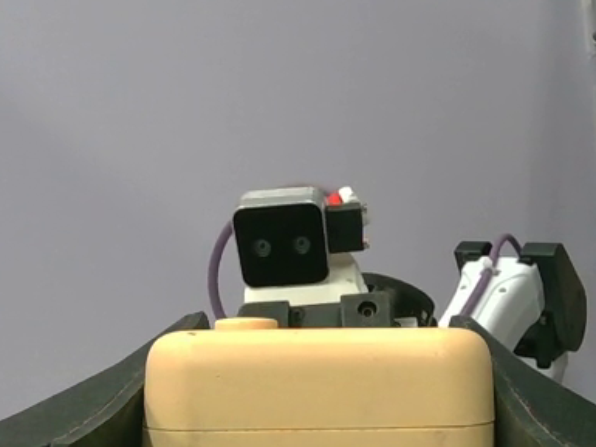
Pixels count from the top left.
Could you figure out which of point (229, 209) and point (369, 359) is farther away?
point (229, 209)
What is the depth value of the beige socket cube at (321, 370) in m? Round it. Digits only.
0.09
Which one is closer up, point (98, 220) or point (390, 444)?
point (390, 444)
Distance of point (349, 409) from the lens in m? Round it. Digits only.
0.09
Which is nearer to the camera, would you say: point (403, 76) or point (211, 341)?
point (211, 341)
